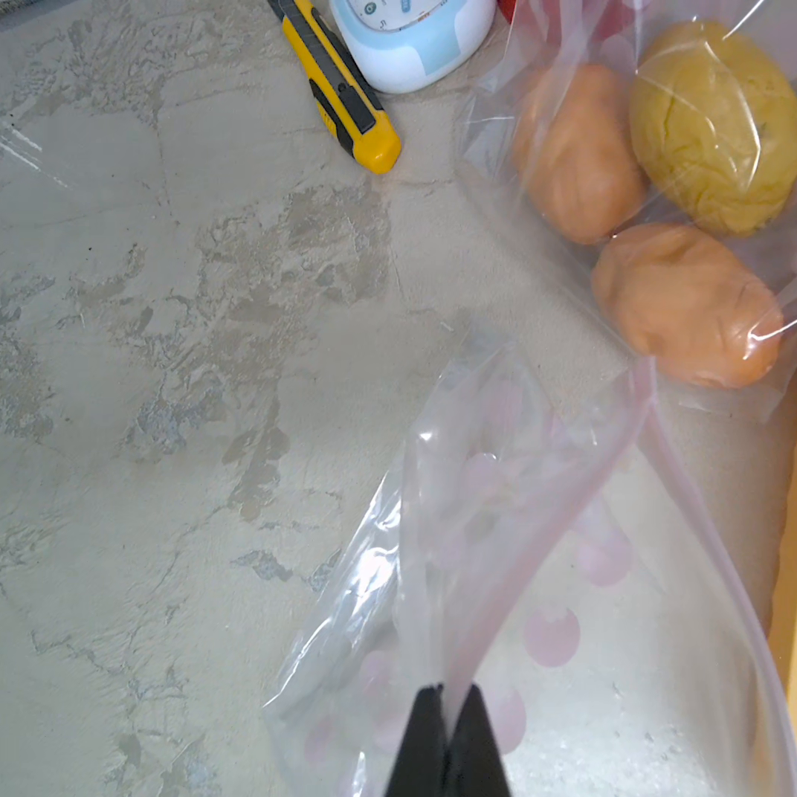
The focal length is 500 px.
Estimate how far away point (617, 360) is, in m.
0.280
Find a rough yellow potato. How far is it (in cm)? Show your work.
Location: (717, 113)
Edge pixels: (643, 57), (790, 193)
Size in the image = sqrt((790 - 643)^2 + (193 - 57)^2) = 200 px
True size: about 8.3 cm
Depth = focal length * true size / size in the image = 500 * 8.3 / 200 = 20.8 cm
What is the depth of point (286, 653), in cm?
30.1
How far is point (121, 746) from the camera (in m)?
0.317
